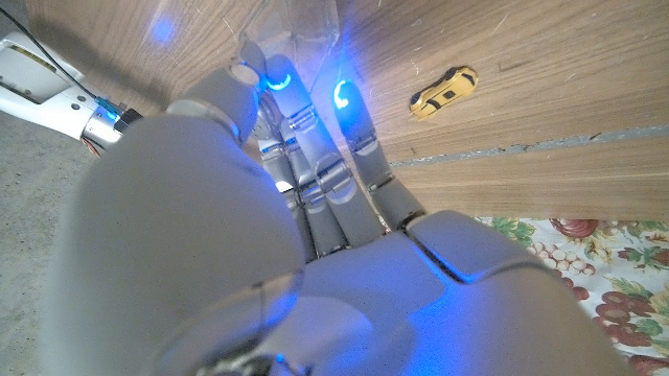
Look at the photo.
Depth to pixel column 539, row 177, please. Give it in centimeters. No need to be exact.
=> 35 centimeters
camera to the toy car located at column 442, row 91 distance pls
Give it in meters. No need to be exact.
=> 0.24 meters
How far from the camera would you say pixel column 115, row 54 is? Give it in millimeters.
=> 341 millimeters
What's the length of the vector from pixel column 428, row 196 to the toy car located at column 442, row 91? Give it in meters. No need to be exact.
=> 0.31 meters
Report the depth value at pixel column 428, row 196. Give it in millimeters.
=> 516 millimeters
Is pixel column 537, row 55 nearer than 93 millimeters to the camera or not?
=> no
